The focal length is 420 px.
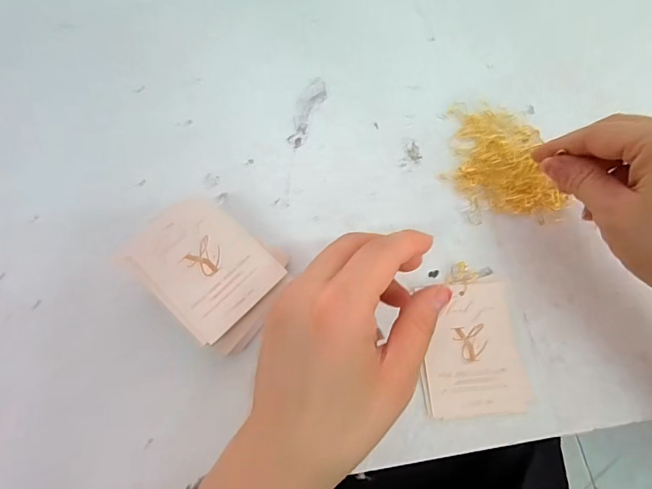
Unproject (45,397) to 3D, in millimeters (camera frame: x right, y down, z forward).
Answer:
(-180, 99, 271)

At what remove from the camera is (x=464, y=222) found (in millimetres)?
303

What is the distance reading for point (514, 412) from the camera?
0.259 meters

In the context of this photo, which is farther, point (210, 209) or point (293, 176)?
point (293, 176)

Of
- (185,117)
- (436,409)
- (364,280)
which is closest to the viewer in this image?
(364,280)

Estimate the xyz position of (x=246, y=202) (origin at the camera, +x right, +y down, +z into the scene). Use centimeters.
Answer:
(-5.8, -3.1, 30.9)

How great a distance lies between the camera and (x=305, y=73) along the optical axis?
0.349 metres

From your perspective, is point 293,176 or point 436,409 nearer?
point 436,409

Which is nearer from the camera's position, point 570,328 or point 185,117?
point 570,328

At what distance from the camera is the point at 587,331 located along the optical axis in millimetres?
274

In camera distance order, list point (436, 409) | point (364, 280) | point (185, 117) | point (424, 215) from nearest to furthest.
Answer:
1. point (364, 280)
2. point (436, 409)
3. point (424, 215)
4. point (185, 117)

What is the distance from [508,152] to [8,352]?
1.219 ft

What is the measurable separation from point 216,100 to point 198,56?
0.052 meters

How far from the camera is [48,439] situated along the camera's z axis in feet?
0.865

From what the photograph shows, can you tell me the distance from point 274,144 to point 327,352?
0.668ft

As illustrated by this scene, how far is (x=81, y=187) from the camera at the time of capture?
1.037 ft

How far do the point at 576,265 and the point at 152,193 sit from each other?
0.303 metres

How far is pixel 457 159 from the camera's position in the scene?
318mm

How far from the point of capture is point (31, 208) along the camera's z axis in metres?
0.309

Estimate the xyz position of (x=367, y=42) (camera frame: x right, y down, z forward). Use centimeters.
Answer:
(3.5, -16.9, 35.4)

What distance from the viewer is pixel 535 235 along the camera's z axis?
29.9cm

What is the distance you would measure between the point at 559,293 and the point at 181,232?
0.251 meters

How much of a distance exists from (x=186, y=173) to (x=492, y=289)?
23.4 cm
